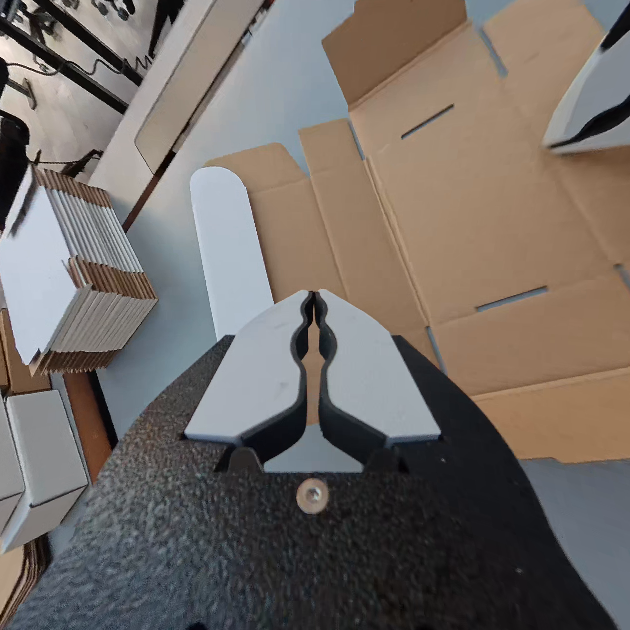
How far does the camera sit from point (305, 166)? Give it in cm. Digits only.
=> 25.9
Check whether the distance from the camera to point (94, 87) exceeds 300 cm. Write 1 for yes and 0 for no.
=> 0
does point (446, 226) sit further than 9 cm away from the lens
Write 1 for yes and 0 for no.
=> 1
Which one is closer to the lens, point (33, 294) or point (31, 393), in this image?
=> point (33, 294)
